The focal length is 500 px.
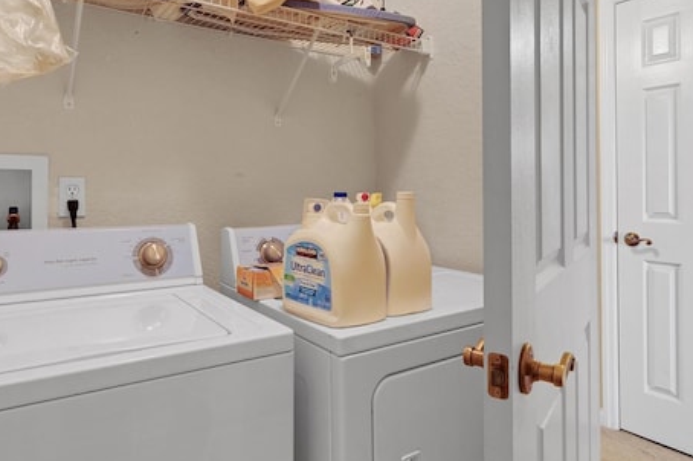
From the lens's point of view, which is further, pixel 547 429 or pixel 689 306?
pixel 689 306

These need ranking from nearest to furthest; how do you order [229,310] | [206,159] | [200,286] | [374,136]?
[229,310] < [200,286] < [206,159] < [374,136]

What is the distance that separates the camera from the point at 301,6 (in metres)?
1.62

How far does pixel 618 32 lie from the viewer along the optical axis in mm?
2606

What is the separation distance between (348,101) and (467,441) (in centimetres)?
149

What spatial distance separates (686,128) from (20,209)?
2.78 metres

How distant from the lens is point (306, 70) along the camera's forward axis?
7.04ft

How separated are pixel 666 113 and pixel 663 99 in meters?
0.07

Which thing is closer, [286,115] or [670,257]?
[286,115]

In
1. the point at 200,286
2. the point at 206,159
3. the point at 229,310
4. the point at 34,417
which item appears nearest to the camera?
the point at 34,417

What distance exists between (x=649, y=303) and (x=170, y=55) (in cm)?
252

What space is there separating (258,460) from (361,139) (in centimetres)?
159

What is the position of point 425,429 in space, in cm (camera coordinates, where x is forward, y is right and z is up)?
(138, 20, -52)

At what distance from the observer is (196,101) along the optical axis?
186cm

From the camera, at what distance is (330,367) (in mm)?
1218

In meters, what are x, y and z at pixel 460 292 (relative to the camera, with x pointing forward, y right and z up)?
(1.70, 0.37, -0.20)

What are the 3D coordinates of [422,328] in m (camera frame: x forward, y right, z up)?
(1.35, 0.19, -0.25)

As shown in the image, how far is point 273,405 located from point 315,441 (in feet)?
0.68

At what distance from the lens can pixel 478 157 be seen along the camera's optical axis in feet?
6.50

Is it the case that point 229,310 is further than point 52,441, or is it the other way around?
point 229,310

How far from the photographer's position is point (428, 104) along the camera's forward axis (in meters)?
2.14

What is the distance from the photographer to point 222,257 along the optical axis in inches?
72.1

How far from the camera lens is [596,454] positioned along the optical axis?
1.37m
